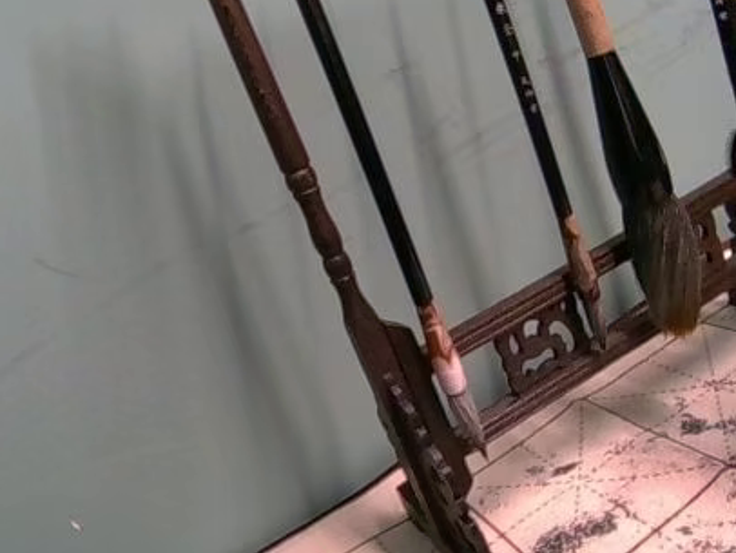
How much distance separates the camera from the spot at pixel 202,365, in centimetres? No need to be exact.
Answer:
38 cm
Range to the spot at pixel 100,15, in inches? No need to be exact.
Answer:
13 in
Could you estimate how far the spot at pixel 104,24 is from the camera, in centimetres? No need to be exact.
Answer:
33 cm
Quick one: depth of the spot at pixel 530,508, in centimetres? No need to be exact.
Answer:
30 cm
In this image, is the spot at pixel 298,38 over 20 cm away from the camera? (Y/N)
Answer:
Y
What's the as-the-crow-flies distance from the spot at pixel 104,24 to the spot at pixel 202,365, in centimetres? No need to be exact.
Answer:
18 cm
